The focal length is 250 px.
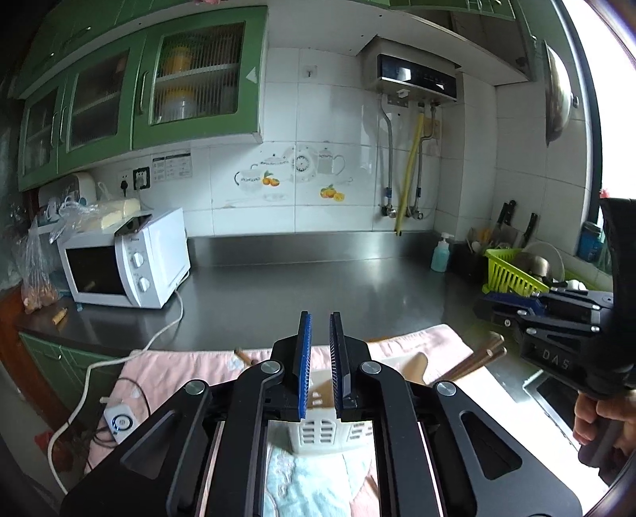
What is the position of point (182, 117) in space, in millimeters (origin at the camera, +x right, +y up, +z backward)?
(-423, 427, -572)

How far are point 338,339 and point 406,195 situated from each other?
1.002 m

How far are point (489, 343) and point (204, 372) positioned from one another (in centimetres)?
48.7

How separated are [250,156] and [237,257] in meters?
0.404

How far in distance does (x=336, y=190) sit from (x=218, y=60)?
2.170ft

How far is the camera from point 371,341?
0.550 metres

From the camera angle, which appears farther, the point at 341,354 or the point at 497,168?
the point at 497,168

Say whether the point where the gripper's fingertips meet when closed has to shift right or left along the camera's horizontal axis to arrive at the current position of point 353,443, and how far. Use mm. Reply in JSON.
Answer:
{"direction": "right", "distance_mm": 47}

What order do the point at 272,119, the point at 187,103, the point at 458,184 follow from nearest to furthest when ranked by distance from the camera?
the point at 187,103, the point at 272,119, the point at 458,184

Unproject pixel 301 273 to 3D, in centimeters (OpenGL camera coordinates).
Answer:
(-6.9, -5.9, -91.1)

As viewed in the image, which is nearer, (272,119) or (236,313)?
(236,313)

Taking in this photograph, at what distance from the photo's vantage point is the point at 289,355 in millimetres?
92

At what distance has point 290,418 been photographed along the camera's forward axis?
66 mm

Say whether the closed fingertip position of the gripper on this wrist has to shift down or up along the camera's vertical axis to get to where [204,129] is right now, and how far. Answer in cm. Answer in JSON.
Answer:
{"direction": "up", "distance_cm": 35.5}

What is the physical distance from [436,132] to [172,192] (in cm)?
115.3

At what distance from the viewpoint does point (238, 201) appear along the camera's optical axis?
89.6 cm

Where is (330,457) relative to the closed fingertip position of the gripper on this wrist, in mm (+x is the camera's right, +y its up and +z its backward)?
(15, -260, -140)

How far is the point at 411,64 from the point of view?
0.627 m

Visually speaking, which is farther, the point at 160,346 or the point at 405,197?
the point at 405,197

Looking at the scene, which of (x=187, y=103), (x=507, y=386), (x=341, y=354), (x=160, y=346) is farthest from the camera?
(x=187, y=103)

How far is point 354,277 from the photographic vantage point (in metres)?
0.891

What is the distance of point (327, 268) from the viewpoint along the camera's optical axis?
954mm

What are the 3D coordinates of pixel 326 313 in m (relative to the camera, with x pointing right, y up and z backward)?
(0.017, -0.156, -0.662)

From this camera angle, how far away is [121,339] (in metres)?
0.462

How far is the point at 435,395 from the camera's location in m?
0.061

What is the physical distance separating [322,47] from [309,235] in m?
0.786

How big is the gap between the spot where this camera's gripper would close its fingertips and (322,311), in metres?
0.553
